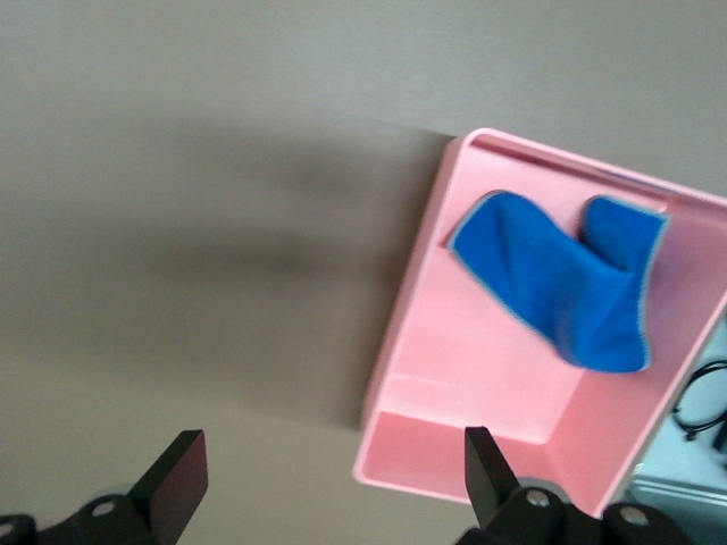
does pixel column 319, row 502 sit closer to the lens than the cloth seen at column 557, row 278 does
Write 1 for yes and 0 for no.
0
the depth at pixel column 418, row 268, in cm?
35.0 cm
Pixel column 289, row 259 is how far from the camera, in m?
0.433 m
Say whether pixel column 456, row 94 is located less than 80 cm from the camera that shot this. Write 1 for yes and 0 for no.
1
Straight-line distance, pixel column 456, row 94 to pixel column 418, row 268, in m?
0.161 m
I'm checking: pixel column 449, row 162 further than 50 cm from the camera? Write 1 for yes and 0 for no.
0
